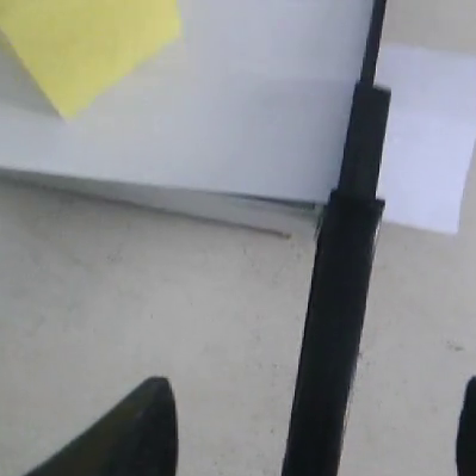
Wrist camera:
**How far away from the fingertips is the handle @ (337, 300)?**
7.5 centimetres

